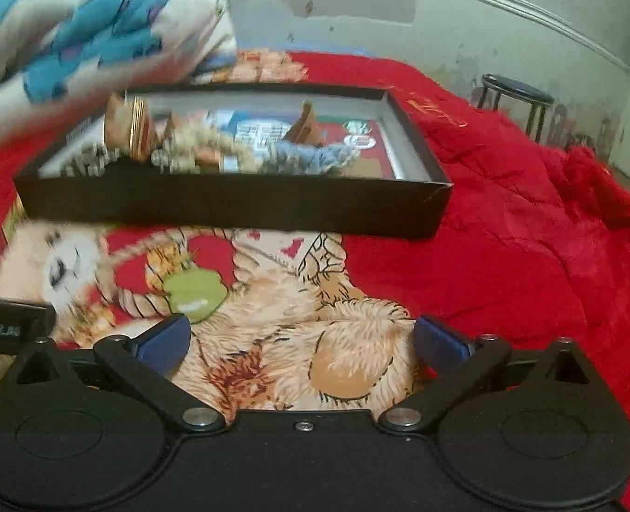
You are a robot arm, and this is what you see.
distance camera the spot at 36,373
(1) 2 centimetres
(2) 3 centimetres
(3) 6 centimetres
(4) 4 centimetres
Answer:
(3) 6 centimetres
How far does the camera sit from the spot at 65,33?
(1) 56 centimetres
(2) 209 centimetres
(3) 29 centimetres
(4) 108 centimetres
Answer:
(3) 29 centimetres
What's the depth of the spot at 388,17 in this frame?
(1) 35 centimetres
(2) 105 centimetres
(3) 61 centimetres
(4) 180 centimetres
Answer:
(2) 105 centimetres
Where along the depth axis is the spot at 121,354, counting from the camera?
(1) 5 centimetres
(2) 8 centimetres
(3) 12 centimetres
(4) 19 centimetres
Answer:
(2) 8 centimetres
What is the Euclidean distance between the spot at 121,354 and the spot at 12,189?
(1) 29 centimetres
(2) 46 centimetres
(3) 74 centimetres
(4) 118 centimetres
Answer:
(1) 29 centimetres
